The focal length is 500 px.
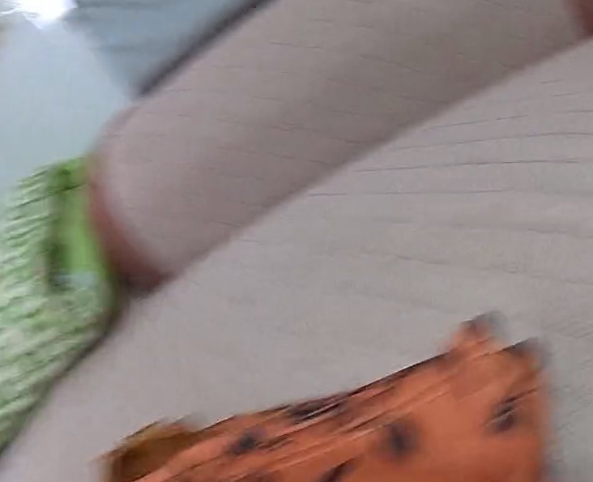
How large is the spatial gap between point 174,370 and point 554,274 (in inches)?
14.18

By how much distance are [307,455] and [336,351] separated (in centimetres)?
9.4

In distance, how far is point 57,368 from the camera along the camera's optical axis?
2.034 feet

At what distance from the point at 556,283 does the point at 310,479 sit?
6.82 inches

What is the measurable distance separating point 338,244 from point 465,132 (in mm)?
161

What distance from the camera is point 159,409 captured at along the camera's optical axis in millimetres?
442

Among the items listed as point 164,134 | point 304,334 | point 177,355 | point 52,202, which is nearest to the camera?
point 304,334

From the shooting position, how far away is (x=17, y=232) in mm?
702

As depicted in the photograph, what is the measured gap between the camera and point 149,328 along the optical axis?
0.592 metres

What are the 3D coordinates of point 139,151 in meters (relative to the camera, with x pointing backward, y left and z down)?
(-0.652, 0.212, -0.129)

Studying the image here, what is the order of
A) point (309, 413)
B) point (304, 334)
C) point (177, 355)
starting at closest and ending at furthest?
point (309, 413)
point (304, 334)
point (177, 355)

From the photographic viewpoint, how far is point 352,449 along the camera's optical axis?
229mm

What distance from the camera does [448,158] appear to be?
1.421ft

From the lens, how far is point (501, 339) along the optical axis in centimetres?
24.9

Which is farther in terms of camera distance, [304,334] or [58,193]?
[58,193]

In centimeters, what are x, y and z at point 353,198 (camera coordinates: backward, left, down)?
(-48.8, -5.4, -4.2)

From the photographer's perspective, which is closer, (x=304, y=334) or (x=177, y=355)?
(x=304, y=334)

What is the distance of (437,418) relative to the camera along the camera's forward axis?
0.206 m

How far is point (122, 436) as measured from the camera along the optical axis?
1.497 ft

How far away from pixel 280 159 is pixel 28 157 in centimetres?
66.0

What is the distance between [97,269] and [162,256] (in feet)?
0.360

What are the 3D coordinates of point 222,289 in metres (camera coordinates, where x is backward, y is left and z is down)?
(-0.532, 0.079, 0.050)

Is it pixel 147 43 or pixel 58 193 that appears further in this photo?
pixel 58 193
